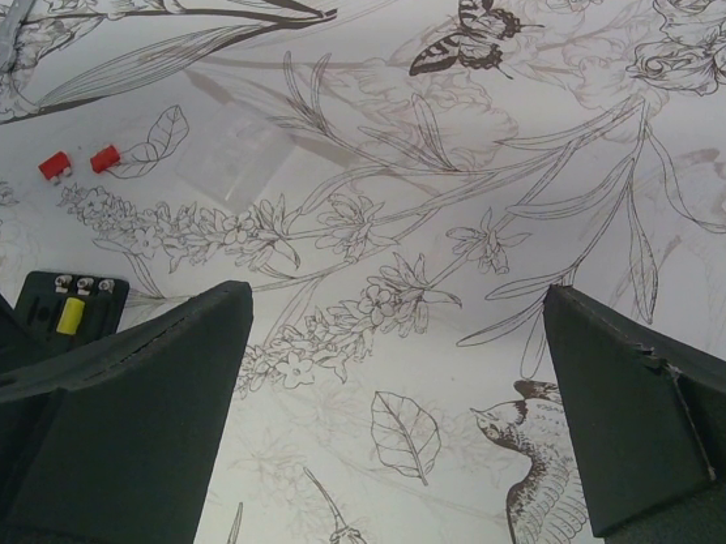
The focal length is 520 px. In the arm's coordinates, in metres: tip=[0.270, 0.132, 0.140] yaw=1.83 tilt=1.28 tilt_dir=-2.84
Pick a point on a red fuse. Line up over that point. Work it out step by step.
Red fuse: at (106, 158)
Spot straight below the gripper: (432, 364)
Gap right in the image ~ -0.219 m
Gap up in the image ~ 0.141 m
Image right, in the arm's axes = (cos(yaw), sin(yaw)) = (cos(1.83), sin(1.83)) = (-0.256, 0.967)
Image up, in the arm's axes = (-sin(yaw), cos(yaw)) = (-0.967, -0.256)
Move = gap right * image right + gap up * image up = -0.219 * (-0.256, 0.967) + 0.141 * (-0.967, -0.256) = (-0.080, -0.248) m
New position = tip + move = (0.270, 0.132) + (-0.080, -0.248) = (0.190, -0.116) m
Distance to move = sqrt((-0.080)**2 + (-0.248)**2) = 0.261 m
Lined up already (within 0.02 m)? 0.261 >= 0.02, so no
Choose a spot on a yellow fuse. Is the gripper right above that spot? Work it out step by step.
Yellow fuse: at (75, 308)
Spot straight below the gripper: (432, 364)
Gap right in the image ~ -0.196 m
Gap up in the image ~ 0.030 m
Image right, in the arm's axes = (cos(yaw), sin(yaw)) = (cos(1.83), sin(1.83)) = (-0.256, 0.967)
Image up, in the arm's axes = (-sin(yaw), cos(yaw)) = (-0.967, -0.256)
Move = gap right * image right + gap up * image up = -0.196 * (-0.256, 0.967) + 0.030 * (-0.967, -0.256) = (0.021, -0.197) m
New position = tip + move = (0.270, 0.132) + (0.021, -0.197) = (0.291, -0.065) m
Distance to move = sqrt(0.021**2 + (-0.197)**2) = 0.198 m
Lined up (within 0.02 m)? 0.198 >= 0.02, so no
